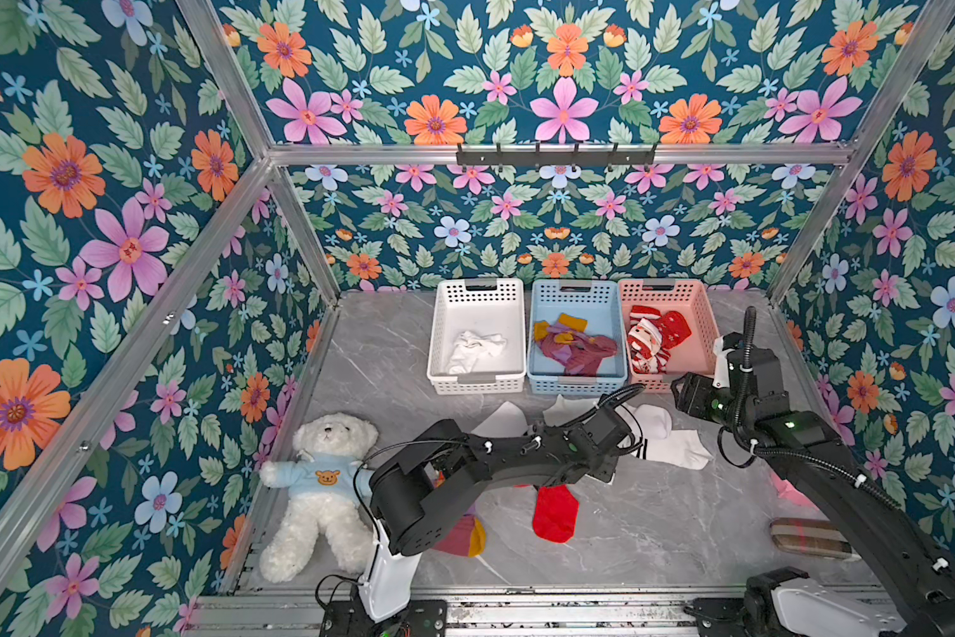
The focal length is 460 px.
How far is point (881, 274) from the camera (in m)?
0.91
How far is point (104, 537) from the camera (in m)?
0.62
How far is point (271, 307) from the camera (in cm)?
101.4
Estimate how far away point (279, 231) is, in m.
1.04
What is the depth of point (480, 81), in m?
0.85
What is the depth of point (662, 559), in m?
0.82
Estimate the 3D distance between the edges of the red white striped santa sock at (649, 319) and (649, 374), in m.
0.12
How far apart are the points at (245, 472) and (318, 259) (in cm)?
51.6
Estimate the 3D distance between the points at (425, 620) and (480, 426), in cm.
35.5
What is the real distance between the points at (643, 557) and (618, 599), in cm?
8.3
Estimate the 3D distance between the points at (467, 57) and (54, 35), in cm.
54.4
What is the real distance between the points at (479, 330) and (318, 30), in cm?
65.4
